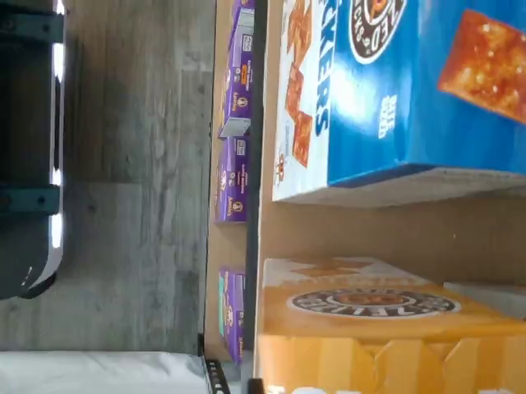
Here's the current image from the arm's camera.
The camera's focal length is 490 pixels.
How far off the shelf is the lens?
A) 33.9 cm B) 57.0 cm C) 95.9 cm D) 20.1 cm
A
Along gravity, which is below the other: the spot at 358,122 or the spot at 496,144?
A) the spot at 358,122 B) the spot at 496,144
A
